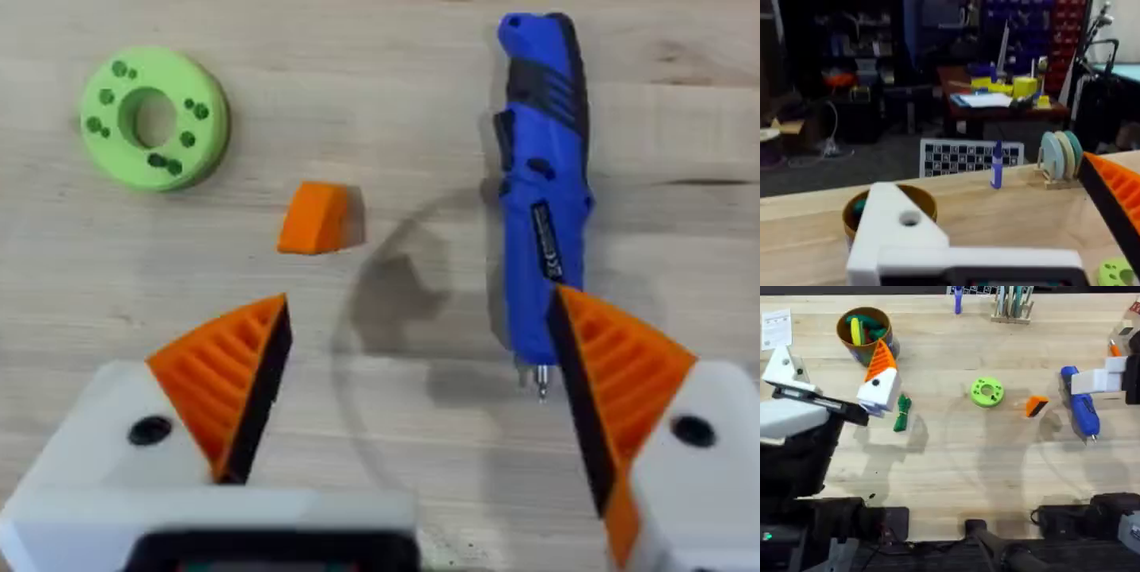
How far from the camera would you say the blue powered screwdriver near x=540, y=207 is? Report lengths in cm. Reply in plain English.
Around 32cm.
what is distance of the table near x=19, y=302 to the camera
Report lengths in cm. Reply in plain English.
Somewhere near 40cm.
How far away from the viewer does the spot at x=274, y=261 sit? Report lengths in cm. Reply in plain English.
The spot at x=274, y=261 sits about 38cm away.
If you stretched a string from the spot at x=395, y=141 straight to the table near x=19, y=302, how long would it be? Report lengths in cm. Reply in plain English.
It's about 28cm.
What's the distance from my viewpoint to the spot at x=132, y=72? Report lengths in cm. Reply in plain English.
36cm or so.
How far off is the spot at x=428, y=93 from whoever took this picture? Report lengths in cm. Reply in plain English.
It's roughly 36cm from the lens.
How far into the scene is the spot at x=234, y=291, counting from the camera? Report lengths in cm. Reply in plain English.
39cm from the camera.
